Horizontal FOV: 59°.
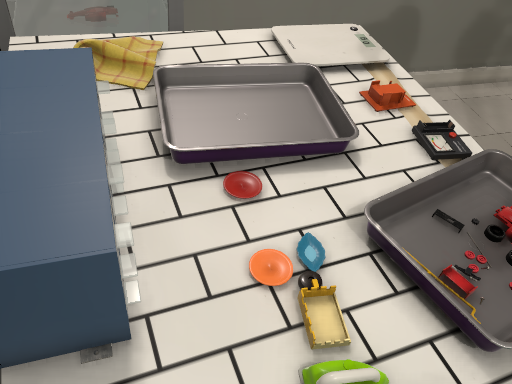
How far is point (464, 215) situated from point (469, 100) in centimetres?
199.2

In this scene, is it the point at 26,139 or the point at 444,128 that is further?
the point at 444,128

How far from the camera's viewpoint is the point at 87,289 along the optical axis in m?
0.39

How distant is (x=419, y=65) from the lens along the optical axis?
231.6 centimetres

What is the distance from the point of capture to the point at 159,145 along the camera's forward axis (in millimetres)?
689

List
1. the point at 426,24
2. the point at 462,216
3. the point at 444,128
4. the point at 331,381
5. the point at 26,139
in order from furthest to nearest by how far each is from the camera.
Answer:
1. the point at 426,24
2. the point at 444,128
3. the point at 462,216
4. the point at 26,139
5. the point at 331,381

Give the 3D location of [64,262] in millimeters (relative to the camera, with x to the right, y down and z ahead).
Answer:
(-150, 55, 353)

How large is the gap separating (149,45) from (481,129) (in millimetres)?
1851

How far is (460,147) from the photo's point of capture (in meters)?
0.75

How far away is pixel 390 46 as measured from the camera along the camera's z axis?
217.4cm

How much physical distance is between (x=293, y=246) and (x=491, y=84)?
244.0 cm

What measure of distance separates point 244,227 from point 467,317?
0.28m

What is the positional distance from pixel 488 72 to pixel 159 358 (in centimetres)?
259.4

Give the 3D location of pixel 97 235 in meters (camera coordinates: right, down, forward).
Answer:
(-0.131, 0.036, 0.371)

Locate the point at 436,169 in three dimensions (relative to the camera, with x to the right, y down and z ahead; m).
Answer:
(0.290, -0.036, 0.723)

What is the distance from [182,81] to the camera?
2.622ft

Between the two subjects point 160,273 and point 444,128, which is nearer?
point 160,273

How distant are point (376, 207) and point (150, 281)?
0.999 feet

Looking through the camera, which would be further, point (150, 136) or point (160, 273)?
point (150, 136)

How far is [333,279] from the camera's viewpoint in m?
0.55

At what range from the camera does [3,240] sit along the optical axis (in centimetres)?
35.8

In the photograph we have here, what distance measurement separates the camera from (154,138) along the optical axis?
70.0 centimetres

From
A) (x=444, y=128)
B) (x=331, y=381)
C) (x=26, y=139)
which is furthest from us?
(x=444, y=128)
